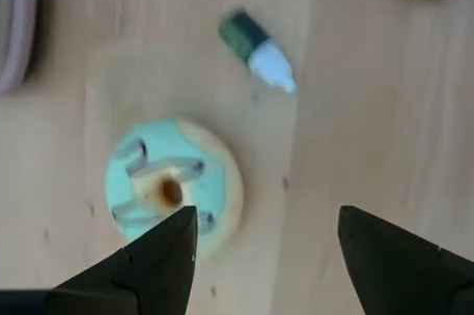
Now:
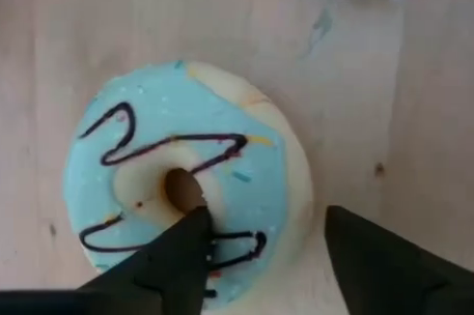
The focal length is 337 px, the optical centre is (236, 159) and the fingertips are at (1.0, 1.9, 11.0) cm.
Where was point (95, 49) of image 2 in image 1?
[126, 99]
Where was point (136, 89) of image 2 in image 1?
[148, 133]
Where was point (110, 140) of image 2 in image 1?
[133, 162]
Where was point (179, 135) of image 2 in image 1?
[171, 162]
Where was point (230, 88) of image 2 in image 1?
[199, 137]
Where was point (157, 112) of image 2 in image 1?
[158, 147]
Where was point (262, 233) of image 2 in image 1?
[211, 216]
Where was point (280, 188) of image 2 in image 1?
[222, 192]
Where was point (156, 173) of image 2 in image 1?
[157, 181]
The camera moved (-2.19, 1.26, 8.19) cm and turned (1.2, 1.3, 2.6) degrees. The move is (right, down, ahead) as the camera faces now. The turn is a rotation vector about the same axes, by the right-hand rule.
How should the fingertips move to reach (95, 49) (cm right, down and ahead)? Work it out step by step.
In image 1: (126, 99)
Lens distortion: small
With the camera's turn undone = (126, 99) rotated by (-1.2, -1.3, -2.6) degrees = (115, 111)
Shift in y = 111 − 49 = 62 px
Pixels from centre = 111 − 159 = -48 px
Depth = (focal length × move down − pixels from centre × move ahead) ÷ shift = (337 × 1.26 − (-48) × 8.19) ÷ 62 = (424.62 − (-393.12)) ÷ 62 = 817.74 ÷ 62 = 13.2 cm
Right of the camera = (x − centre x) × depth ÷ focal length = (95 − 236) × 13.2 ÷ 337 = -5.5 cm
Down from the camera = (y − centre y) × depth ÷ focal length = (49 − 159) × 13.2 ÷ 337 = -4.3 cm
Offset = (right, down, depth) − fingertips = (-5.5, -4.3, 13.2) − (1.0, 1.9, 11.0) = (-6.5, -6.2, 2.2) cm
Would the fingertips close on that exact spot? no
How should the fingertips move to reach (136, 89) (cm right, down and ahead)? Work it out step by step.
In image 1: (148, 133)
Lens distortion: small
With the camera's turn undone = (148, 133) rotated by (-1.2, -1.3, -2.6) degrees = (139, 144)
Shift in y = 144 − 89 = 55 px
Pixels from centre = 144 − 159 = -15 px
Depth = (focal length × move down − pixels from centre × move ahead) ÷ shift = (337 × 1.26 − (-15) × 8.19) ÷ 55 = (424.62 − (-122.85)) ÷ 55 = 547.47 ÷ 55 = 10.0 cm
Right of the camera = (x − centre x) × depth ÷ focal length = (136 − 236) × 10.0 ÷ 337 = -3.0 cm
Down from the camera = (y − centre y) × depth ÷ focal length = (89 − 159) × 10.0 ÷ 337 = -2.1 cm
Offset = (right, down, depth) − fingertips = (-3.0, -2.1, 10.0) − (1.0, 1.9, 11.0) = (-4.0, -4.0, -1.0) cm
Would the fingertips close on that exact spot? no
